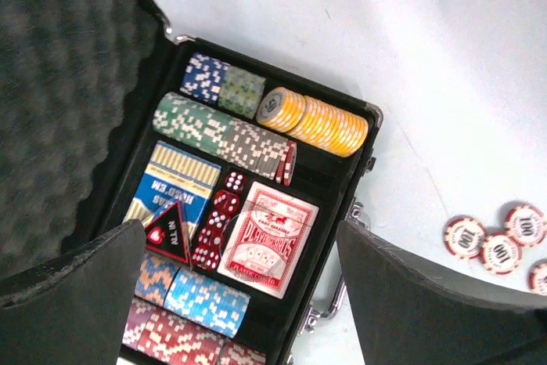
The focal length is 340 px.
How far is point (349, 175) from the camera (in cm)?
29.5
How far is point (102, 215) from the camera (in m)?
0.303
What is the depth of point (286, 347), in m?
0.294
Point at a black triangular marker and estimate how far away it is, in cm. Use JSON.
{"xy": [165, 234], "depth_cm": 30.4}
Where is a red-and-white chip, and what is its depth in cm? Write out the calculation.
Position in the image: (524, 219)
Endpoints: (511, 211), (542, 239)
Size in pixels = sqrt((542 - 511)^2 + (239 - 211)^2) = 42 px
Real size: about 4.1 cm
Depth = focal length * real size / size in pixels = 340 * 4.1 / 42 = 33.2 cm
